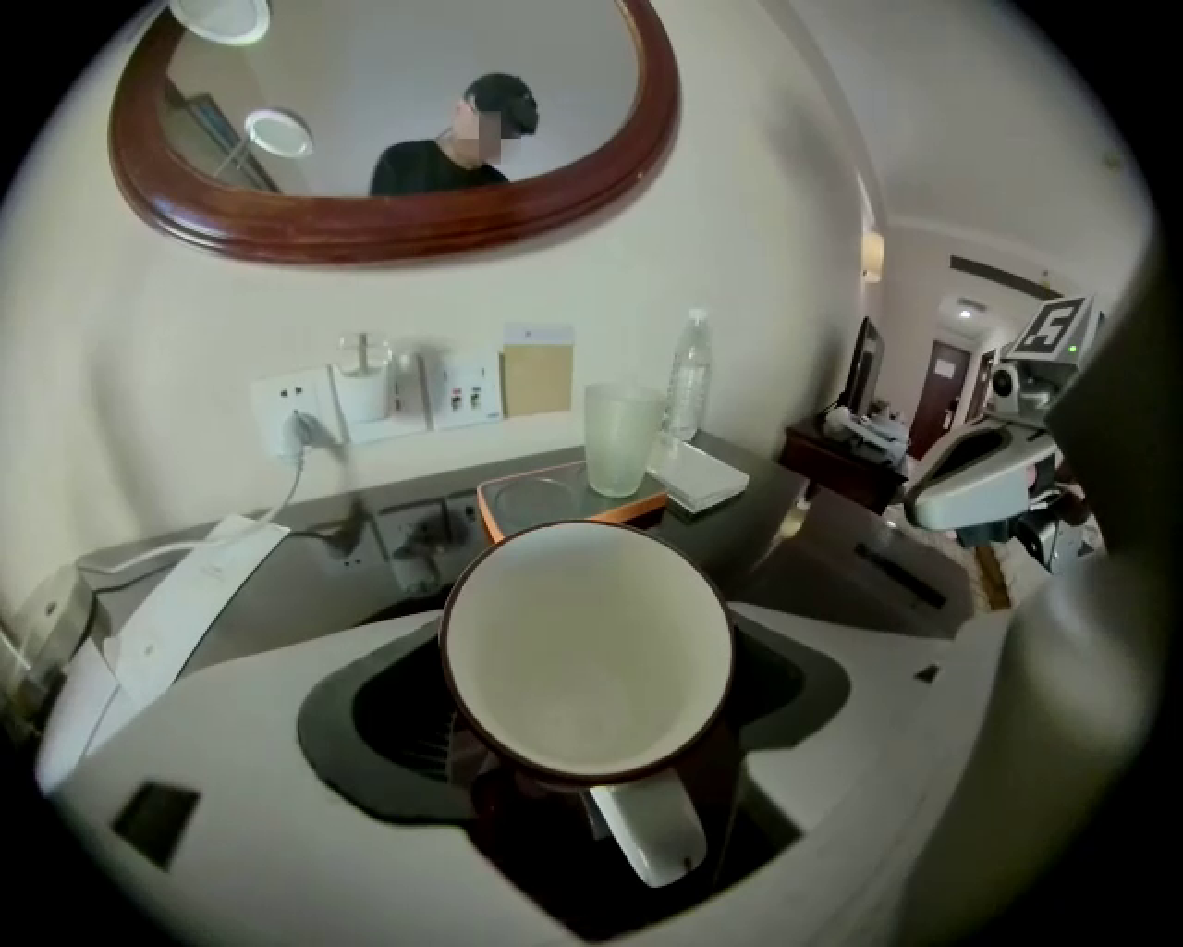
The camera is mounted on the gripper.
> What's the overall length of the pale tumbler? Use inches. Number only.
4.7
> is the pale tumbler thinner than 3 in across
yep
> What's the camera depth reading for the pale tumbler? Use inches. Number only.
9.1
